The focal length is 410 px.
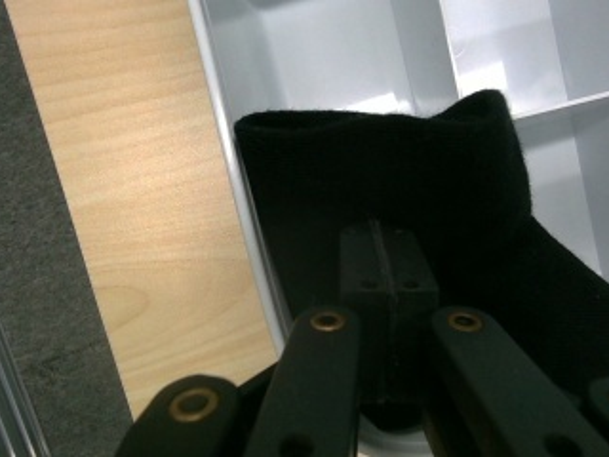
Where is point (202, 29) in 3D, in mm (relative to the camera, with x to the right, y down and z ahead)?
(-23, -44, 94)

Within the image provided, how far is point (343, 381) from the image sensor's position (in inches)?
2.25

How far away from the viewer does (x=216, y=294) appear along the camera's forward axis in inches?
7.21

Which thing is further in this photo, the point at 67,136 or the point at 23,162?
the point at 23,162

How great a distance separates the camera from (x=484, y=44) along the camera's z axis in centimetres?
16.4

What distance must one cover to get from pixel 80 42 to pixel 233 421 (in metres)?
0.18

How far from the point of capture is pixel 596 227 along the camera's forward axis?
0.16 meters

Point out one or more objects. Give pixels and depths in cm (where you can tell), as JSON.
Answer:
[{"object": "bare table", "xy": [139, 218], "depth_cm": 18.2}, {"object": "divided tray", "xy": [330, 58], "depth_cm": 16.9}, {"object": "black sock", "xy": [425, 200]}]

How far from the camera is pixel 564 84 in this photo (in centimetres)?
16.2

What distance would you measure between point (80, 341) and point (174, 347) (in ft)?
2.97

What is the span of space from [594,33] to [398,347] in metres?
0.14

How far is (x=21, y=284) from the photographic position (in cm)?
95.4

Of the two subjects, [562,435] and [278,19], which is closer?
[562,435]

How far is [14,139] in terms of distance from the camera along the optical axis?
920 millimetres

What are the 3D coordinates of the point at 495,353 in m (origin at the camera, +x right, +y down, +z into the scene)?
(0.030, 0.019, 0.062)

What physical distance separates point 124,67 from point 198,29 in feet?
0.33

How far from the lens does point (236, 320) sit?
184 millimetres
